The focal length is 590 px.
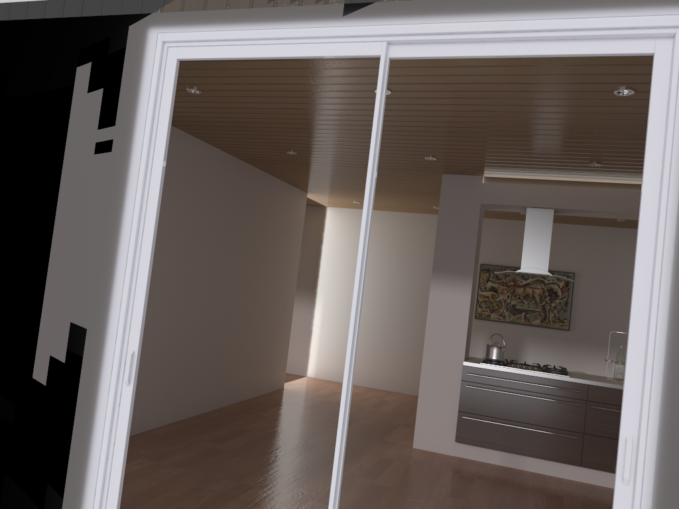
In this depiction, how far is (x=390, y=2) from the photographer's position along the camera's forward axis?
2490mm

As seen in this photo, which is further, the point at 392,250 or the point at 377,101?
the point at 392,250

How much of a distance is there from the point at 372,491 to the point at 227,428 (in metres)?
1.84

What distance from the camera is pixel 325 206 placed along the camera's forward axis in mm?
9341

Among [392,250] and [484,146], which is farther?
[392,250]

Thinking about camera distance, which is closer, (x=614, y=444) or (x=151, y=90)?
(x=151, y=90)

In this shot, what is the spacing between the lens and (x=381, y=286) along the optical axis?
897 centimetres

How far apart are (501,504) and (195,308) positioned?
10.7 feet

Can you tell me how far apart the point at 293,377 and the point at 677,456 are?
734cm

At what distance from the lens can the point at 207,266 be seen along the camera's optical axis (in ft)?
19.4

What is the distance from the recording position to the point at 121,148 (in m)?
2.87

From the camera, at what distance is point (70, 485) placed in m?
2.80

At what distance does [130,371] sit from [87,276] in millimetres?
513

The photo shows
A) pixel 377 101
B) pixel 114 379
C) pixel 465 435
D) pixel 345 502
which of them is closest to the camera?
pixel 377 101

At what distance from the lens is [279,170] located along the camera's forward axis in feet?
22.0

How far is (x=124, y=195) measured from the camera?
2.84m

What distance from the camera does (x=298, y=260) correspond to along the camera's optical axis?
26.5 ft

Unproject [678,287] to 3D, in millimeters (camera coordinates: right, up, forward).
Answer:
(1184, -115, 2053)

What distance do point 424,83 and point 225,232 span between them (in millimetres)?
3342

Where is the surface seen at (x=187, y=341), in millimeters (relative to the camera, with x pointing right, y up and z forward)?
(-1475, -845, 5701)

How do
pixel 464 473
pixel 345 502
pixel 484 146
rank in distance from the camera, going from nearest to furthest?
1. pixel 345 502
2. pixel 484 146
3. pixel 464 473

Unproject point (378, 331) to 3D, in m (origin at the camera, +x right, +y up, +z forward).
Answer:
(0.60, -1.16, 8.93)

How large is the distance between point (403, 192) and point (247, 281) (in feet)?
7.12
